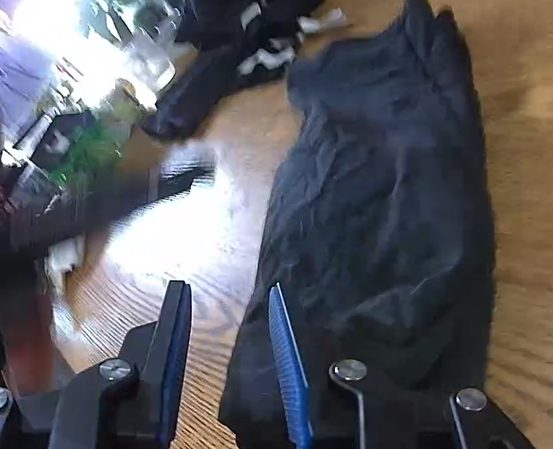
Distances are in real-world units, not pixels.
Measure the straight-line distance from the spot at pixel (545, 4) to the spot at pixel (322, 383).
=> Approximately 0.331 meters.
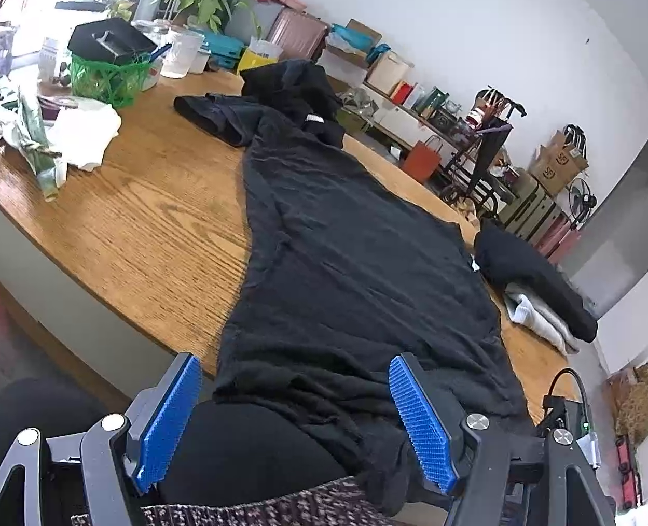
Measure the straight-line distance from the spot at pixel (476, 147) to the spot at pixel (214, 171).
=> Approximately 2.145 meters.
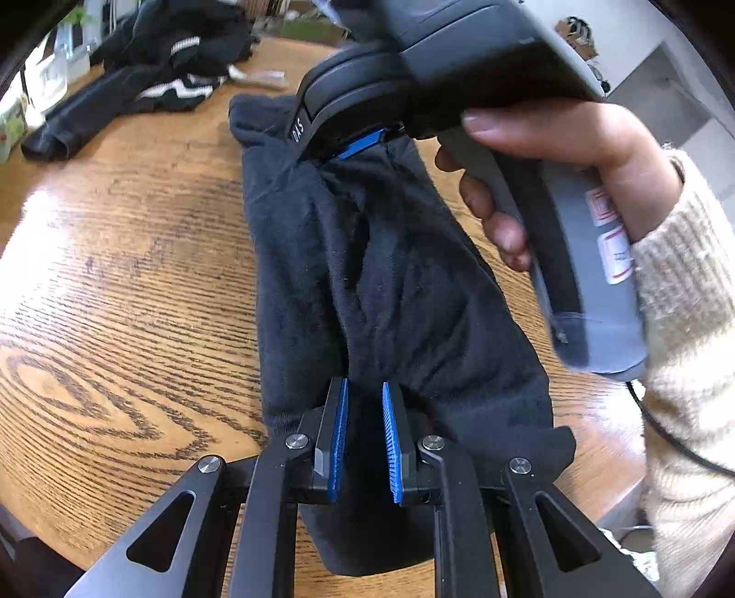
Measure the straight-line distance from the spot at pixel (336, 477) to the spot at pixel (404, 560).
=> Approximately 0.101 meters.
